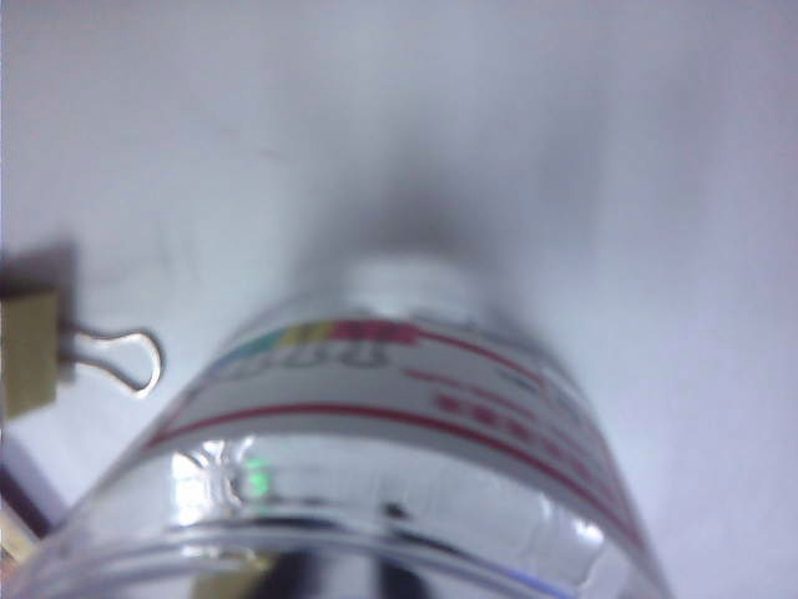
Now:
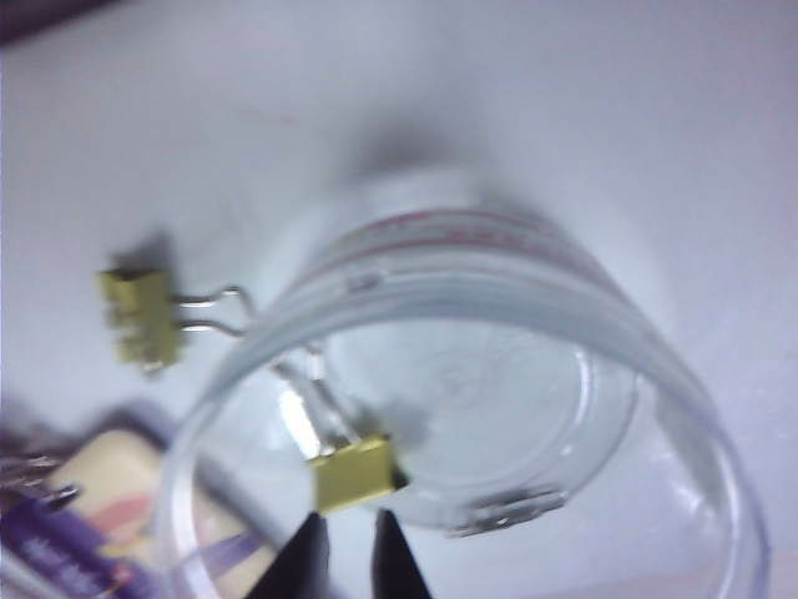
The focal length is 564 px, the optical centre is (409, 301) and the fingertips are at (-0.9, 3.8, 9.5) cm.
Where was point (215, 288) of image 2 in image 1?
[122, 327]
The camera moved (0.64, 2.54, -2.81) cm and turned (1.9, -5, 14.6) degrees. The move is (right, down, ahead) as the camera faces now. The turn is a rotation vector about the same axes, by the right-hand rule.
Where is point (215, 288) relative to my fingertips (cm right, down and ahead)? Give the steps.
Same point in image 1: (122, 327)
Lens distortion: small
With the camera's turn undone = (122, 327) rotated by (-1.9, 5, -14.6) degrees = (197, 407)
Disparity in y = 407 - 288 = 119 px
Pixels from centre = 407 - 301 = 106 px
Depth = (focal length · move down - pixels from centre · move ahead) / disparity = (564 · 2.54 - 106 · (-2.81)) / 119 = (1432.56 - (-297.86)) / 119 = 1730.42 / 119 = 14.5 cm
Right of the camera = (x - centre x) · depth / focal length = (215 - 409) · 14.5 / 564 = -5.0 cm
Down from the camera = (y - centre y) · depth / focal length = (288 - 301) · 14.5 / 564 = -0.3 cm
Offset = (right, down, depth) - fingertips = (-5.0, -0.3, 14.5) - (-0.9, 3.8, 9.5) = (-4.1, -4.1, 5.0) cm
Between the fingers? no
